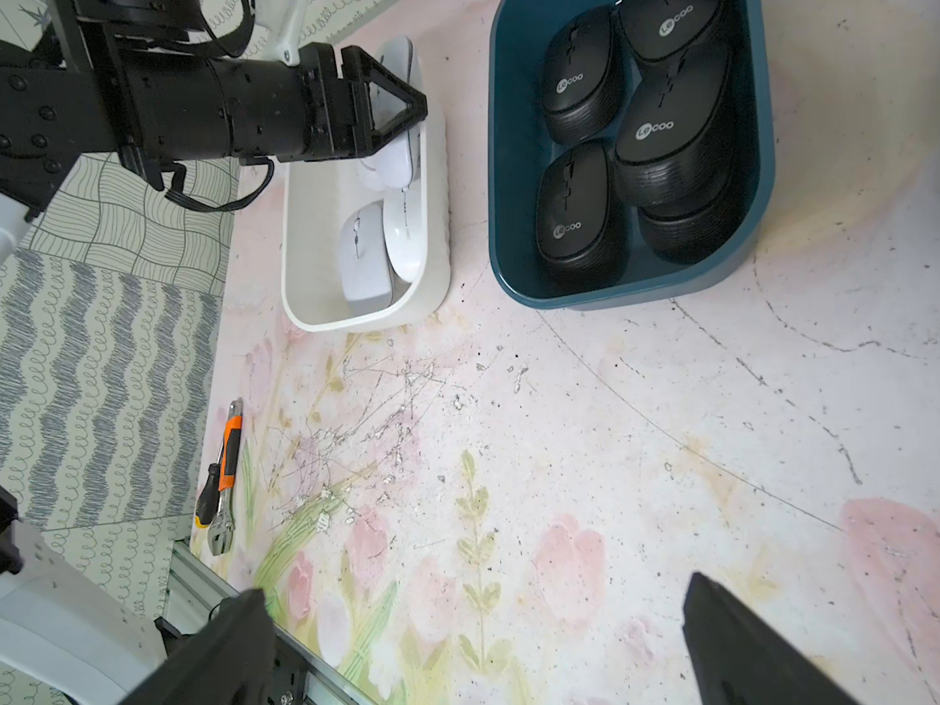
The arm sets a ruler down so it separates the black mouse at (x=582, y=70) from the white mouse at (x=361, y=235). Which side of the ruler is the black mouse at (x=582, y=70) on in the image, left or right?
right
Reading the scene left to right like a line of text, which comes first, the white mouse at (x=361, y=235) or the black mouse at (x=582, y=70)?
the white mouse
